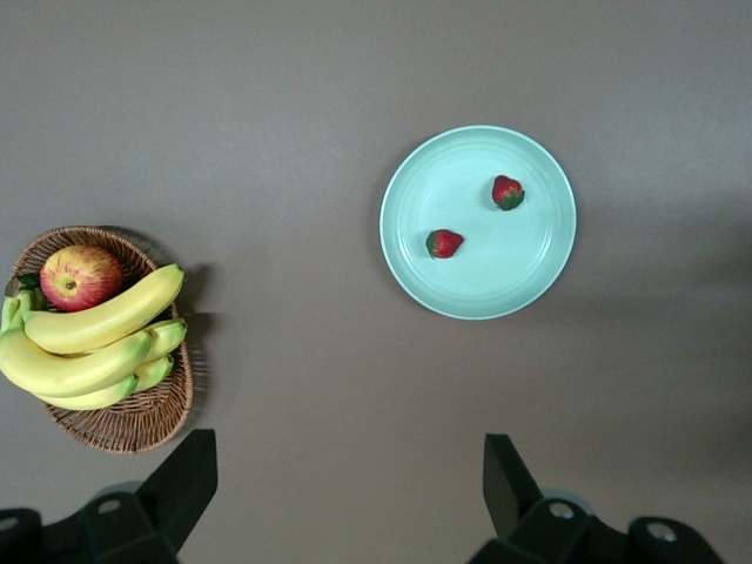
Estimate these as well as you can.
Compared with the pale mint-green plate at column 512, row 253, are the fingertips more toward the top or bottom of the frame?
bottom

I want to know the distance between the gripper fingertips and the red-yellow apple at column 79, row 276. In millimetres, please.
about 433 mm

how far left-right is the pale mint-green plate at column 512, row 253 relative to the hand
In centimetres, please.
15.2 cm to the right

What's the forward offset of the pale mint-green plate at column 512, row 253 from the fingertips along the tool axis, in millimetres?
about 330 mm

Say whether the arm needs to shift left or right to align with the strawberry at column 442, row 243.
right

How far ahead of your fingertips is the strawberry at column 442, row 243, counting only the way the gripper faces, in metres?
about 0.310 m

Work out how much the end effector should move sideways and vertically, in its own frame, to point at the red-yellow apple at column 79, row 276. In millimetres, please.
301 mm to the left, then 46 mm up

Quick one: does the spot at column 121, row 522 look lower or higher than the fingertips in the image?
lower

